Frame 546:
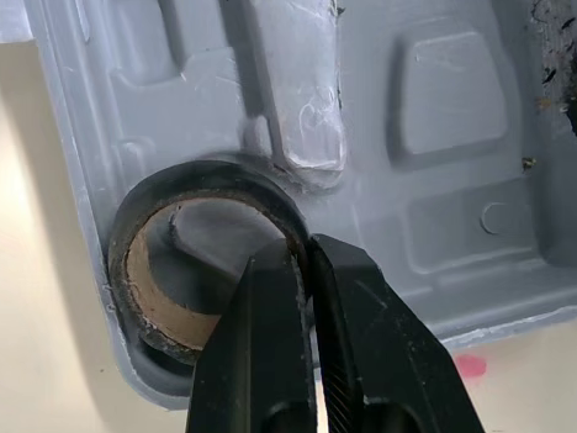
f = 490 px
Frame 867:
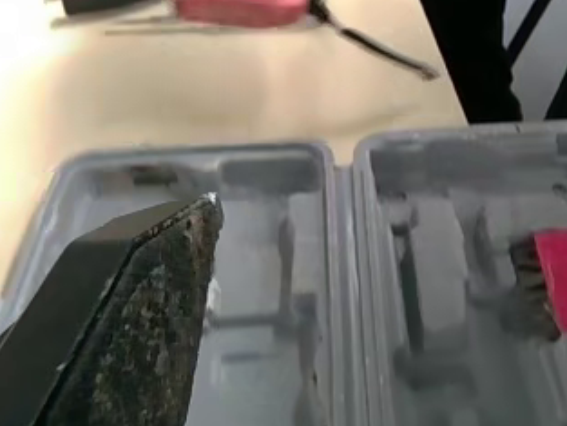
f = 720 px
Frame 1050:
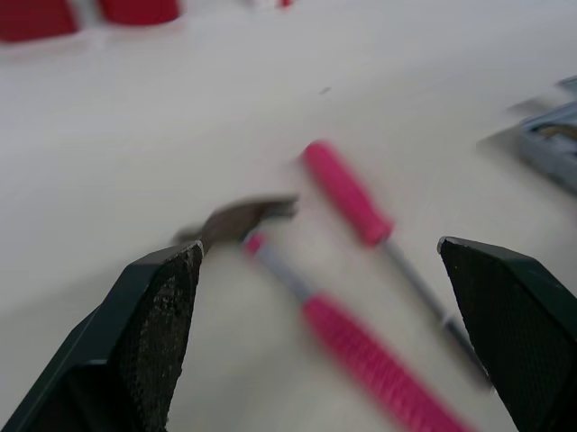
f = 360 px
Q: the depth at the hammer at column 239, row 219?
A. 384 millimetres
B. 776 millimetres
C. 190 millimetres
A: C.
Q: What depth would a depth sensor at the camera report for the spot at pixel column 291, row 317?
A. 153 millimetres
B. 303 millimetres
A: A.
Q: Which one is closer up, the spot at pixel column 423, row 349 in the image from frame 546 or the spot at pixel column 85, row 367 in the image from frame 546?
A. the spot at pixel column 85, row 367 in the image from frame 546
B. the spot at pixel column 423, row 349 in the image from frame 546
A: B.
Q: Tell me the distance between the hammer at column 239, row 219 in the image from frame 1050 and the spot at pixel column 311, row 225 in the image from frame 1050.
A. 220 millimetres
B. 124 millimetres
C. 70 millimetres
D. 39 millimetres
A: D.
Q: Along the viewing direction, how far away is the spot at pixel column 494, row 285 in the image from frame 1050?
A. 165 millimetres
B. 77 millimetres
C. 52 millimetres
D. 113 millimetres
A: B.
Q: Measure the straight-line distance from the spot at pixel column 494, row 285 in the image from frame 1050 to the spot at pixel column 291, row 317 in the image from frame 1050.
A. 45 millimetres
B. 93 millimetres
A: B.
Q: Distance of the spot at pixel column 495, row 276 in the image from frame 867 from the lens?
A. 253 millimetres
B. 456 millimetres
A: A.
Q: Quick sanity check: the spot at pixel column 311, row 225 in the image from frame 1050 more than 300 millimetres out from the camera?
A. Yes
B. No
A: B.
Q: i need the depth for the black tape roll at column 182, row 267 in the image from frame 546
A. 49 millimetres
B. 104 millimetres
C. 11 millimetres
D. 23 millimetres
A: B.
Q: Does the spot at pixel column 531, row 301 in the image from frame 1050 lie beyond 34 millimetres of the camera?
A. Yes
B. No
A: A.
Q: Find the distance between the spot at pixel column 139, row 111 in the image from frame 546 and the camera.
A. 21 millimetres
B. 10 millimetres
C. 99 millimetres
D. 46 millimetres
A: C.
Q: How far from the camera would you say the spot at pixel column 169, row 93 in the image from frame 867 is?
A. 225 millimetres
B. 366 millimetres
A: B.
